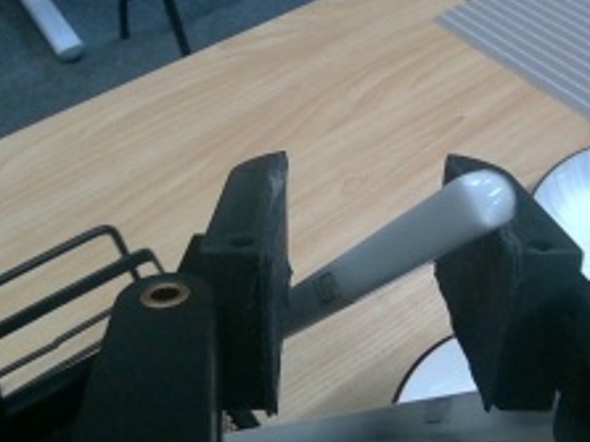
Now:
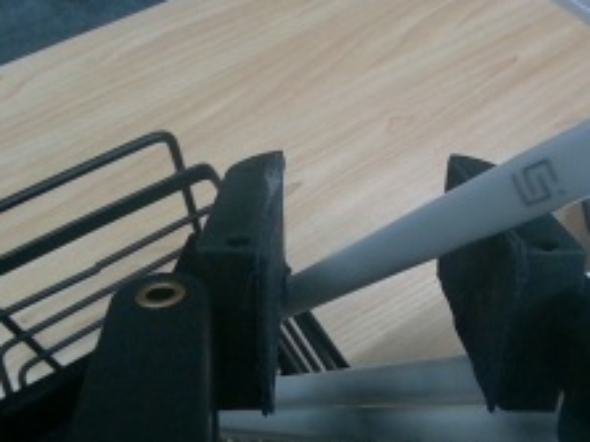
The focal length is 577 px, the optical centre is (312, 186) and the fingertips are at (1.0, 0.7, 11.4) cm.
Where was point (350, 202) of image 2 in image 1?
[307, 261]
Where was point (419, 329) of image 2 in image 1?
[371, 379]
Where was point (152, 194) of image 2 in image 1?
[107, 273]
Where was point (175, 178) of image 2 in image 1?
[120, 263]
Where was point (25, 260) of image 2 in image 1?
out of view
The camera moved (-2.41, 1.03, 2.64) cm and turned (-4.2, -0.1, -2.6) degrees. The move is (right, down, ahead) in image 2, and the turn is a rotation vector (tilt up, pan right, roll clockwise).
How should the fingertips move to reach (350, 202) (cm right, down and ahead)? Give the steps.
Match in image 1: (307, 261)
Lens distortion: small
With the camera's turn undone = (307, 261) rotated by (4.2, 0.1, 2.6) degrees = (306, 218)
Shift in x = 306 − 350 = -44 px
Pixels from centre = 306 − 312 = -6 px
Depth = (focal length × move right − pixels from centre × move ahead) ÷ shift = (577 × (-2.41) − (-6) × 2.64) ÷ (-44) = (-1390.57 − (-15.84)) ÷ (-44) = -1374.73 ÷ (-44) = 31.2 cm
Right of the camera = (x − centre x) × depth ÷ focal length = (350 − 312) × 31.2 ÷ 577 = 2.1 cm
Down from the camera = (y − centre y) × depth ÷ focal length = (202 − 186) × 31.2 ÷ 577 = 0.9 cm
Offset = (right, down, depth) − fingertips = (2.1, 0.9, 31.2) − (1.0, 0.7, 11.4) = (1.1, 0.2, 19.8) cm
Between the fingers? no
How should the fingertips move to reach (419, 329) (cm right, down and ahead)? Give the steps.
Match in image 1: (371, 379)
Lens distortion: small
With the camera's turn undone = (371, 379) rotated by (4.2, 0.1, 2.6) degrees = (363, 335)
Shift in x = 363 − 419 = -56 px
Pixels from centre = 363 − 312 = 51 px
Depth = (focal length × move right − pixels from centre × move ahead) ÷ shift = (577 × (-2.41) − 51 × 2.64) ÷ (-56) = (-1390.57 − 134.64) ÷ (-56) = -1525.21 ÷ (-56) = 27.2 cm
Right of the camera = (x − centre x) × depth ÷ focal length = (419 − 312) × 27.2 ÷ 577 = 5.0 cm
Down from the camera = (y − centre y) × depth ÷ focal length = (329 − 186) × 27.2 ÷ 577 = 6.7 cm
Offset = (right, down, depth) − fingertips = (5.0, 6.7, 27.2) − (1.0, 0.7, 11.4) = (4.0, 6.0, 15.8) cm
Between the fingers? no
